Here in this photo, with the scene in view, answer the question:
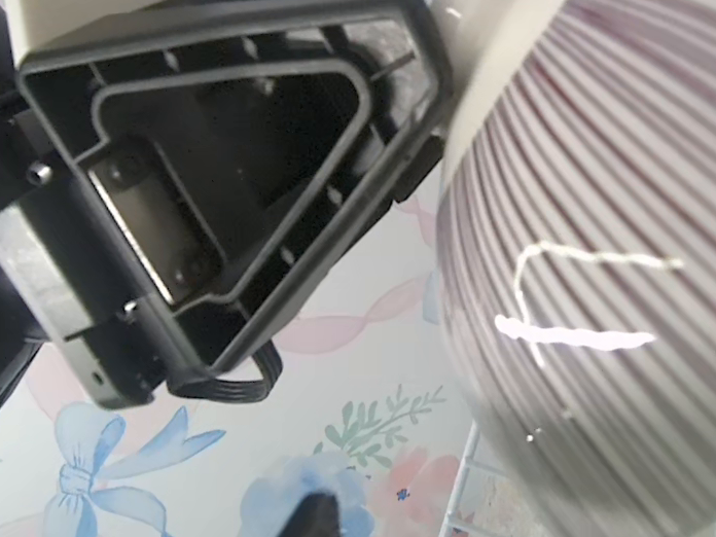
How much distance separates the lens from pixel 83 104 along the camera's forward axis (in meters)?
0.125

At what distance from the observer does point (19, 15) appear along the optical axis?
0.490 feet

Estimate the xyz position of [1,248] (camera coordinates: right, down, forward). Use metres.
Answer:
(-0.065, -0.005, 0.143)

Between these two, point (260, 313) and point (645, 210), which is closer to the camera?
point (645, 210)

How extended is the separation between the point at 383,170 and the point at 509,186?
3.1 centimetres

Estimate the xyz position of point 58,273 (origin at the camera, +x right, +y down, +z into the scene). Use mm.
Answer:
(-54, -1, 139)

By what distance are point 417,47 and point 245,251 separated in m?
0.059

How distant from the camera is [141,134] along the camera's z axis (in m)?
0.129

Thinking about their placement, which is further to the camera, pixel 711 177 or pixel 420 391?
pixel 420 391

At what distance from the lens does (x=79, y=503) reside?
29.58 inches

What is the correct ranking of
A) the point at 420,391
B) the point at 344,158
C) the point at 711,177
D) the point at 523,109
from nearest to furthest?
1. the point at 711,177
2. the point at 523,109
3. the point at 344,158
4. the point at 420,391

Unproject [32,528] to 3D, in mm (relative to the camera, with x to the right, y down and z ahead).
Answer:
(-297, 218, 759)

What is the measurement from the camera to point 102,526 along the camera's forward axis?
2.484 ft

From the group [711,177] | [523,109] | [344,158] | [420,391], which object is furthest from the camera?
[420,391]

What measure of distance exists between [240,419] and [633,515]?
68.5 cm

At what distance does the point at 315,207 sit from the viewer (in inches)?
4.53

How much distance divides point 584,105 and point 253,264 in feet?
0.236

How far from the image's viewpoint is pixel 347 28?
0.095 meters

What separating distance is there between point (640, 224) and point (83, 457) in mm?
751

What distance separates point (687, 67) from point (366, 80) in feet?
0.162

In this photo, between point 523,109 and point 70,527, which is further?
point 70,527

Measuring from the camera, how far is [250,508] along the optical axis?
2.475 ft

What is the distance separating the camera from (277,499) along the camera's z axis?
0.752 meters
